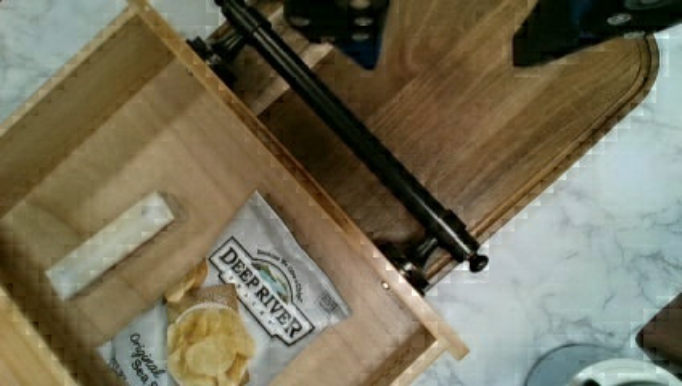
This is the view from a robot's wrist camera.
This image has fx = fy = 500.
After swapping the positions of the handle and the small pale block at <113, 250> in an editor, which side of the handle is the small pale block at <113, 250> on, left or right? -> right
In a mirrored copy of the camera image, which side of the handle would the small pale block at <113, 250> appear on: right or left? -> right
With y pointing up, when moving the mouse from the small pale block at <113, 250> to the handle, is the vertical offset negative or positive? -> positive
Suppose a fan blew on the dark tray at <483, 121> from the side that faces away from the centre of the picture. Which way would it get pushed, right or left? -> left
